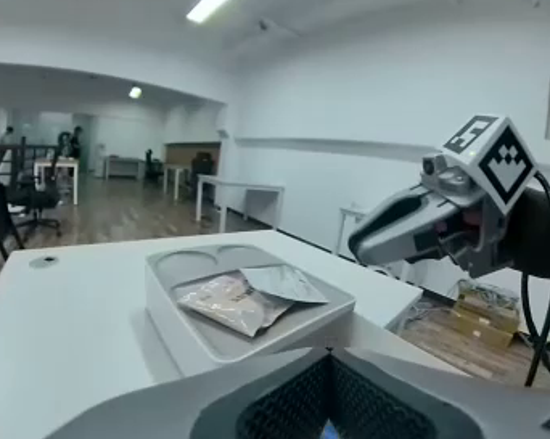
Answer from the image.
Who's farther from the camera here, point (x=164, y=295) or point (x=428, y=148)? Answer in a sentence. Measured from the camera, the farther of point (x=164, y=295) and point (x=428, y=148) is point (x=428, y=148).
How far from the camera would you say point (x=187, y=221) is? Tell me briefly. In camera coordinates, point (x=187, y=221) has a depth of 3.76m.
I'd like the distance from the camera to point (x=242, y=156). Tell me briefly. The depth at point (x=242, y=156) is 4.50m.
Would you say point (x=139, y=232) is behind point (x=217, y=151), depth-wise, from the camera's view? Return a boolean. False
